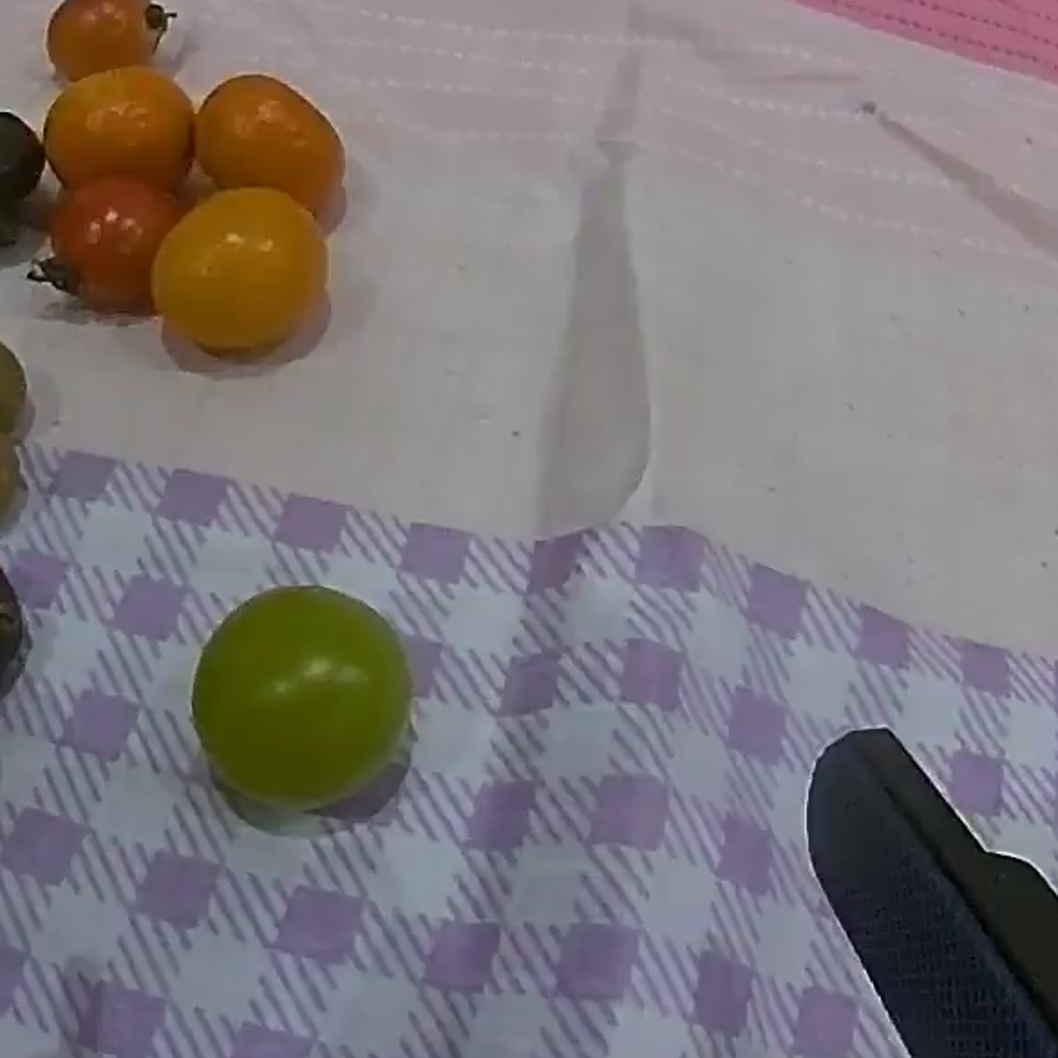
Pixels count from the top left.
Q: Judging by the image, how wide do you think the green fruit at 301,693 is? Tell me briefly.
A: Around 3.6 cm, I'd say.
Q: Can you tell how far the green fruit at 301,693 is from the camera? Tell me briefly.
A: Close to 17.4 cm.
